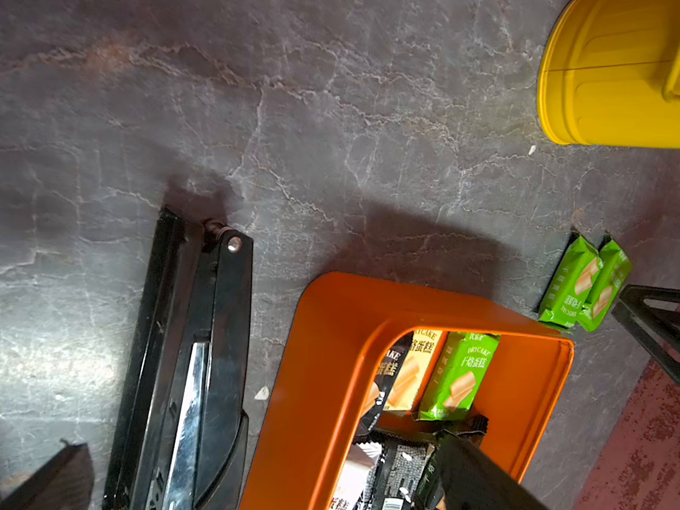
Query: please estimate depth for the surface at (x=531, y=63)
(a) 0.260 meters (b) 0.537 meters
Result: (a) 0.260 meters
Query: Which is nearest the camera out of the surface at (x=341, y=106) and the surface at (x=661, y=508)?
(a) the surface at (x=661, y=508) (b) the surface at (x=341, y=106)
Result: (b) the surface at (x=341, y=106)
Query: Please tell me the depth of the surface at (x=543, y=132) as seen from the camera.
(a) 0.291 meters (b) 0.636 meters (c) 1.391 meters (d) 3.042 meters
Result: (a) 0.291 meters
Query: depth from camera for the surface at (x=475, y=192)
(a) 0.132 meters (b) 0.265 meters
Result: (b) 0.265 meters
